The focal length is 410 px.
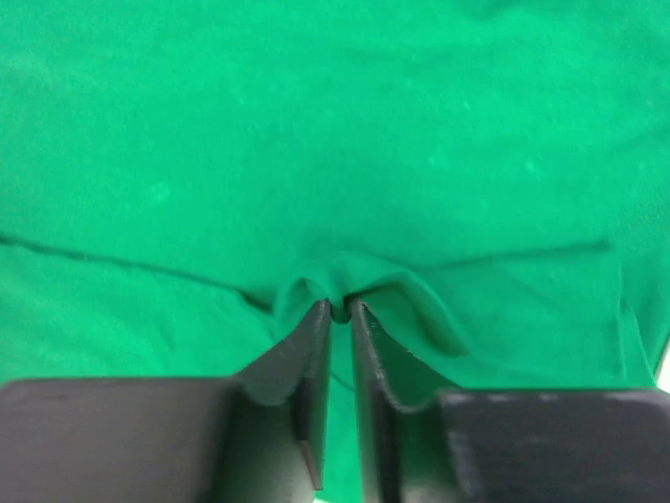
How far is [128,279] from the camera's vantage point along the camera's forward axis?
0.225 meters

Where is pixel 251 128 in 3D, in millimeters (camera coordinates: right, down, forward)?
(-46, -65, 207)

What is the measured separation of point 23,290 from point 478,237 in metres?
0.254

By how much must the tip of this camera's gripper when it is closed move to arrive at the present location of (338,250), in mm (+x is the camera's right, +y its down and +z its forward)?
(-1, -21, 61)

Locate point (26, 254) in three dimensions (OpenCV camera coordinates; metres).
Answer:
(-0.179, -0.002, 0.230)

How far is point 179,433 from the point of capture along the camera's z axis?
1.52 inches

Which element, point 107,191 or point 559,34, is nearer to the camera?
point 559,34

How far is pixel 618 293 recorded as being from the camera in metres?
0.196

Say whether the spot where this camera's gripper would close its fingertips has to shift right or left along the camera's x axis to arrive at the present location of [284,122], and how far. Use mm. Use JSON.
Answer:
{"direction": "left", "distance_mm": 28}

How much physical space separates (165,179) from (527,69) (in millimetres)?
186

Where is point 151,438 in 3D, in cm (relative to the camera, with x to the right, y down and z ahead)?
(-1.6, 1.5, 3.4)

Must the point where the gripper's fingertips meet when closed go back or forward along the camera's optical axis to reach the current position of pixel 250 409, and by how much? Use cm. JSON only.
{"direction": "back", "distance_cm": 9.8}

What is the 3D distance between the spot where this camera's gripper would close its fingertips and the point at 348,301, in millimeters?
57

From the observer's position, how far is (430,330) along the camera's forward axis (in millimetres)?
207

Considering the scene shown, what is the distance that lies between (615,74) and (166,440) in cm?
22.6

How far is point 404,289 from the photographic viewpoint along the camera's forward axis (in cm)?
20.5

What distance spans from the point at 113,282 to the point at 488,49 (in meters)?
0.227

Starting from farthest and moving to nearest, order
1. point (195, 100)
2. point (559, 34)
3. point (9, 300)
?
point (9, 300)
point (195, 100)
point (559, 34)

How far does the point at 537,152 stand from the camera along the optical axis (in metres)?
0.194

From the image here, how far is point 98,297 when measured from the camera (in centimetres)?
22.8

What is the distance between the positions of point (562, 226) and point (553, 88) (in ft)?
0.212

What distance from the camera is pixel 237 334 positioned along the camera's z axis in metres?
0.221

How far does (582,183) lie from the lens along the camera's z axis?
0.193 meters

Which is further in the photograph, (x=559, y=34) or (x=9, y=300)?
(x=9, y=300)

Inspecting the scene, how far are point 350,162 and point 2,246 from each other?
0.203 meters

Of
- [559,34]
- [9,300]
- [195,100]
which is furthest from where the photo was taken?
[9,300]

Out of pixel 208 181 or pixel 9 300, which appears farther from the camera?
pixel 9 300
